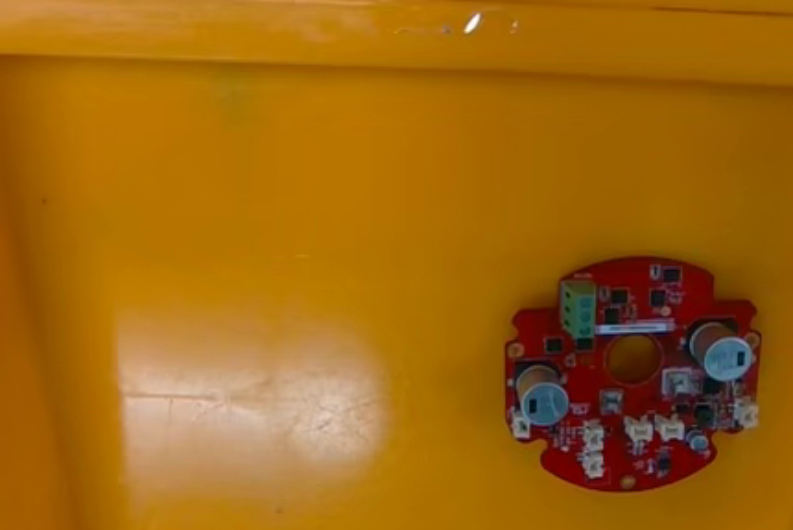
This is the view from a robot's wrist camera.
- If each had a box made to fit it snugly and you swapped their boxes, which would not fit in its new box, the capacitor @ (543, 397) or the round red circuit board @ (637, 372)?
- The round red circuit board
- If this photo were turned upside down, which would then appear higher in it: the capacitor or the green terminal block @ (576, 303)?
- The capacitor
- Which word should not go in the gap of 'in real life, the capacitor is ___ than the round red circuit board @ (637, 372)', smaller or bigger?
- Bigger
